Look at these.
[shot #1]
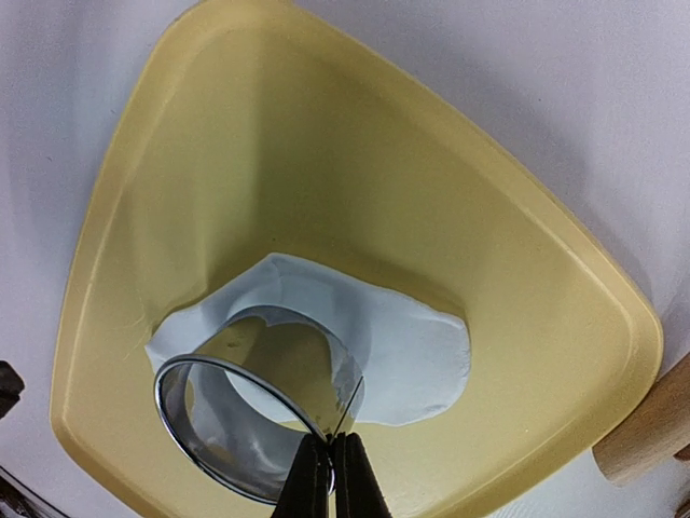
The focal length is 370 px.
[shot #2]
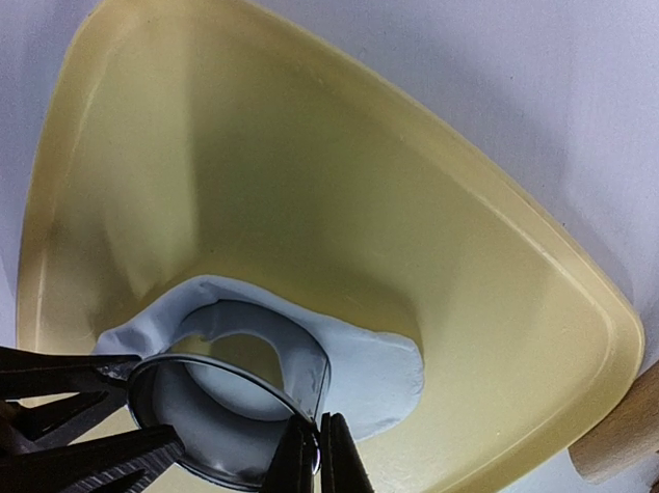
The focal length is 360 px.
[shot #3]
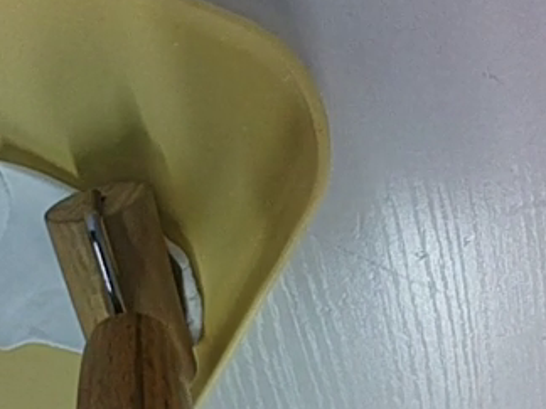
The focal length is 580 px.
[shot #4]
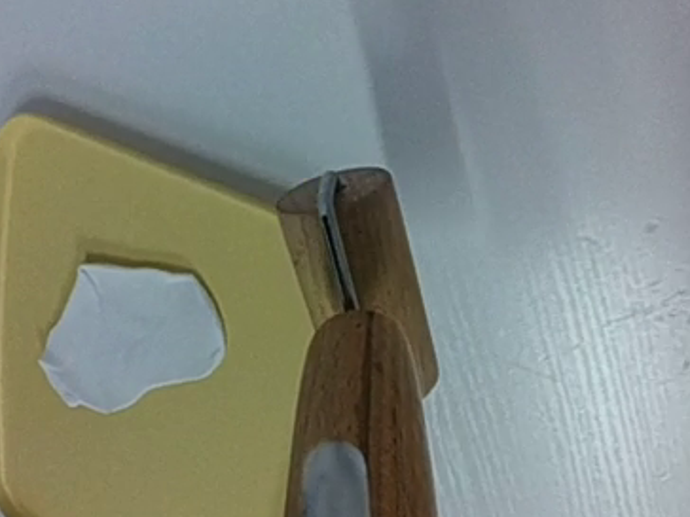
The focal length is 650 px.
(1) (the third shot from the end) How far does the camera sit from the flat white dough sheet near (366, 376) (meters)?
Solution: 0.109 meters.
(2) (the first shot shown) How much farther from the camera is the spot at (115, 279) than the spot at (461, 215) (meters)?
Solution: 0.036 meters.
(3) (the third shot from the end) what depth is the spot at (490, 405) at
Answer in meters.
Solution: 0.114 meters.
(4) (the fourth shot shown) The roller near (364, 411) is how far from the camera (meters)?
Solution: 0.104 meters.
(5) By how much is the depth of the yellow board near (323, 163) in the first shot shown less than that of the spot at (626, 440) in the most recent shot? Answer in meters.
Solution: 0.130 meters.
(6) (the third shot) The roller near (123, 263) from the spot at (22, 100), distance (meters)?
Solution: 0.064 meters.
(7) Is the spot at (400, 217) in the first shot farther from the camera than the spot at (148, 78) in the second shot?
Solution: Yes.
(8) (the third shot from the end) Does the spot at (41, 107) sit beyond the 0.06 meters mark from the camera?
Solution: Yes.
